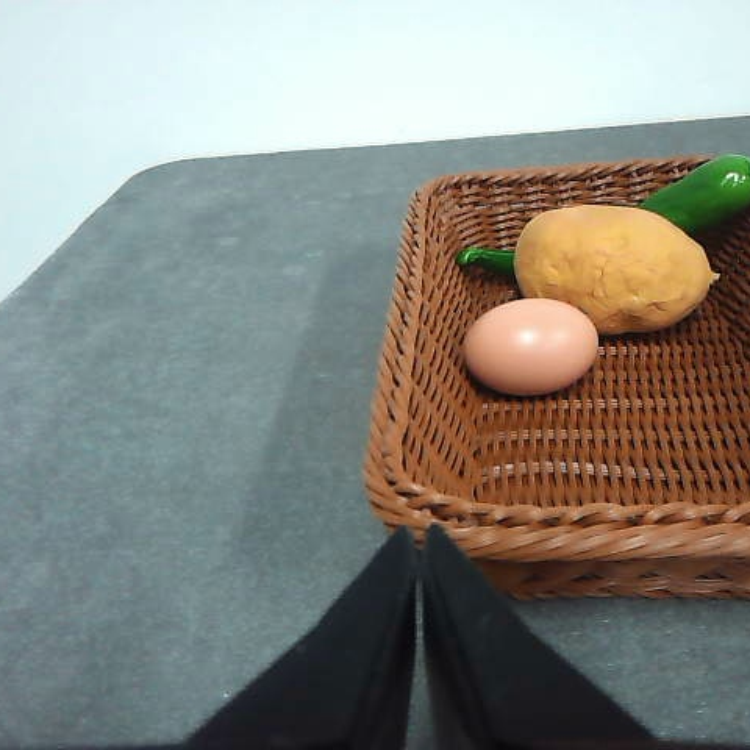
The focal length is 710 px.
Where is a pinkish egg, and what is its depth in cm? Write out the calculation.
Position in the image: (530, 346)
Edges: (464, 347), (597, 347)
Size in the image = 597 - 464 = 133 px
True size ~ 5.8 cm
Depth = focal length * true size / size in the image = 710 * 5.8 / 133 = 31.0 cm
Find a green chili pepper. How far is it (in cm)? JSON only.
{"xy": [717, 191], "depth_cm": 36.3}
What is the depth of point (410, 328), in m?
0.283
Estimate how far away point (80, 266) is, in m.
0.502
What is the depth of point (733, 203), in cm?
36.3
